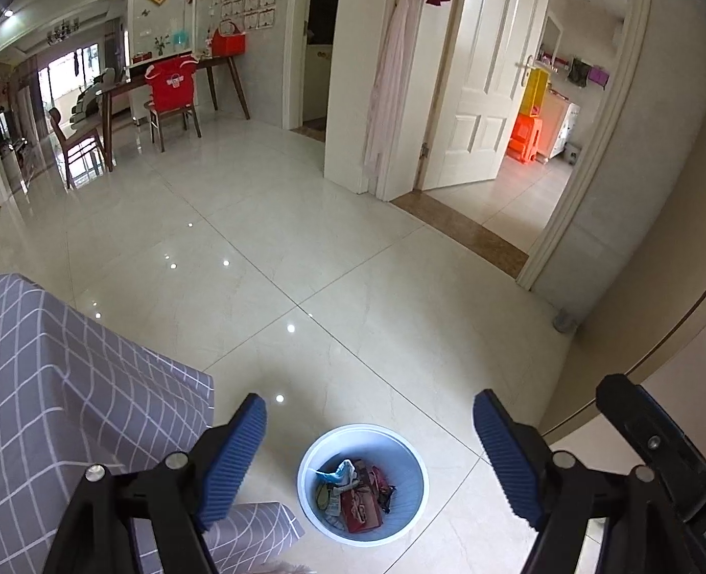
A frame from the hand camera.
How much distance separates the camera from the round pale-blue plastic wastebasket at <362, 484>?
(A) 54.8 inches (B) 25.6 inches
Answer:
(B)
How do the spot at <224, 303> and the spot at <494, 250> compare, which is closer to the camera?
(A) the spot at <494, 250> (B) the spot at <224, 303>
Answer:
(B)
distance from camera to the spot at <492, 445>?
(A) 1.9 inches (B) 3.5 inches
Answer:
(B)
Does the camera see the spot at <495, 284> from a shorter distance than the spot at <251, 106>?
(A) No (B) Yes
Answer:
(B)
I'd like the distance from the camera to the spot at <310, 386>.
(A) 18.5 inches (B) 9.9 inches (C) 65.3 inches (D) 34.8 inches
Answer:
(D)
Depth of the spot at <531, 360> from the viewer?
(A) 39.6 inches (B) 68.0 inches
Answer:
(A)
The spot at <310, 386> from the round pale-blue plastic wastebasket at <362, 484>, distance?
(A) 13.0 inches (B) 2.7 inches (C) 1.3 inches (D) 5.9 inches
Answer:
(A)
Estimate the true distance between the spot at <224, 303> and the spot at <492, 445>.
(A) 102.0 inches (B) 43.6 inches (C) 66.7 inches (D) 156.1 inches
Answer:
(B)
